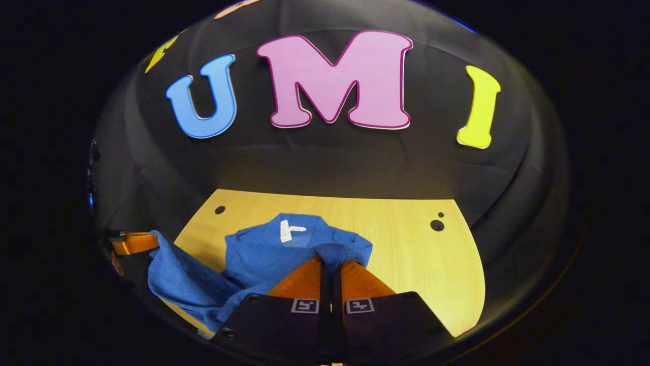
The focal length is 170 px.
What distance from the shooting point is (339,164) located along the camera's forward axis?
1.605ft

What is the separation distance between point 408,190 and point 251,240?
0.583 meters

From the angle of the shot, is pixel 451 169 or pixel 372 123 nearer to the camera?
pixel 372 123

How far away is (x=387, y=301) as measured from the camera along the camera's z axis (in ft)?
0.198

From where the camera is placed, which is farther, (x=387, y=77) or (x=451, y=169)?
(x=451, y=169)

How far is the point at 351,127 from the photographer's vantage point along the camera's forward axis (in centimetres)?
38.2

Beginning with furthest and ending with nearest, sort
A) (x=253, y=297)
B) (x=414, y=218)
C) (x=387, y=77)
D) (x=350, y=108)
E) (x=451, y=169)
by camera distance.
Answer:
(x=414, y=218)
(x=451, y=169)
(x=350, y=108)
(x=387, y=77)
(x=253, y=297)

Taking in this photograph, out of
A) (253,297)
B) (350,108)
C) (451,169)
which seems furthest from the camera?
(451,169)

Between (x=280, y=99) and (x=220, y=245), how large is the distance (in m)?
0.563

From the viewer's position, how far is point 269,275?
1.181 ft

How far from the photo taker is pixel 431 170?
0.446m

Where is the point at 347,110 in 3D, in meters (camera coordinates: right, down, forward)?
(0.049, -0.207, 0.345)

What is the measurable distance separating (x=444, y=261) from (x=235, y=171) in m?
0.818

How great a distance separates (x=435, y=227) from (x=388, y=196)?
0.226 m

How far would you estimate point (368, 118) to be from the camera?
34.8cm

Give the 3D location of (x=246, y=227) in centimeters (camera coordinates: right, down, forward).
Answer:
(-29.5, 16.9, 52.7)

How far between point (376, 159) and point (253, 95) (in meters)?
0.407

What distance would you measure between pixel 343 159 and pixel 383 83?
0.884 feet

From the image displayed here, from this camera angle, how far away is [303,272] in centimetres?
10.4

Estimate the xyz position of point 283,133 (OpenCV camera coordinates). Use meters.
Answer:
(-0.124, -0.173, 0.430)

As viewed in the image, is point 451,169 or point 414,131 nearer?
point 414,131

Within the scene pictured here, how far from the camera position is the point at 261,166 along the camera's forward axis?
1.799 ft

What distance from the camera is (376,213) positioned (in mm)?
544
